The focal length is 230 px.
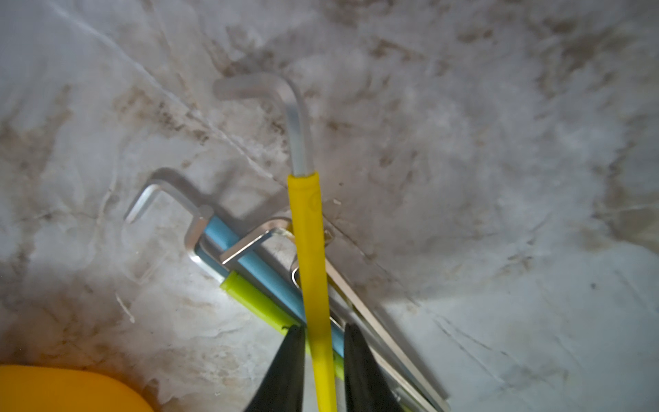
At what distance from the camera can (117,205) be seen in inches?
3.80

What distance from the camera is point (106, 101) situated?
0.08 m

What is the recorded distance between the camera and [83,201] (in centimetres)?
9.7

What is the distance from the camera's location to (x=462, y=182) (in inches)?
3.22

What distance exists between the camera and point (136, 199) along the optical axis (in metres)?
0.10

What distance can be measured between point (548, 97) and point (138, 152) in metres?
0.14

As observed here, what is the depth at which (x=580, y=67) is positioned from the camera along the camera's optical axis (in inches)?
2.67

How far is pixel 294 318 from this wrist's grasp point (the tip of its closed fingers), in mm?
18

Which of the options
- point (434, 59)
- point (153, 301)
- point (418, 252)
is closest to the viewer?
point (434, 59)

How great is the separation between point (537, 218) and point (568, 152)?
0.073ft

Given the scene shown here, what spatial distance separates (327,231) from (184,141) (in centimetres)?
6.2

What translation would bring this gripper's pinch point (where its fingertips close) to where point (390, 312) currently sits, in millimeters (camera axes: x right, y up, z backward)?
(28, 6, -8)

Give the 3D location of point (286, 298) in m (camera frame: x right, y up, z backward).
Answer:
(-0.016, -0.037, -0.098)

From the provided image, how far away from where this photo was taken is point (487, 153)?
7.8 centimetres

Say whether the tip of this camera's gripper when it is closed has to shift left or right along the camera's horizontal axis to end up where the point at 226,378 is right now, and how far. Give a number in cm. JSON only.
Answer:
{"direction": "left", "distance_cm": 5.5}

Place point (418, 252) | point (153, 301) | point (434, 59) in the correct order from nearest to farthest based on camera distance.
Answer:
point (434, 59)
point (418, 252)
point (153, 301)

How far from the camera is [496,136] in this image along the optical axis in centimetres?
7.6

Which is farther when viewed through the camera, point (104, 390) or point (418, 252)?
point (104, 390)

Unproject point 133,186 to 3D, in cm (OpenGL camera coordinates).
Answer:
(-7.7, 0.7, -9.3)

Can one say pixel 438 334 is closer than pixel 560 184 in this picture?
No

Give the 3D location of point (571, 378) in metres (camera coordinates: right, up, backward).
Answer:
(0.114, -0.075, -0.107)

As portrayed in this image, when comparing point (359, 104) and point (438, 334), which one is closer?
point (359, 104)

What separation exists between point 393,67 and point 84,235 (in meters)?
0.14

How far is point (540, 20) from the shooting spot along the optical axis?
0.07 meters

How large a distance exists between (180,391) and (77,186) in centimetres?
11.6

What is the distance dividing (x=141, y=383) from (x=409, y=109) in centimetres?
19.3

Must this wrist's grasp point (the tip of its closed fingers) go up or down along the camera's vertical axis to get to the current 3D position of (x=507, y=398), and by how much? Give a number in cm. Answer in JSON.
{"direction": "down", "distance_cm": 3.9}
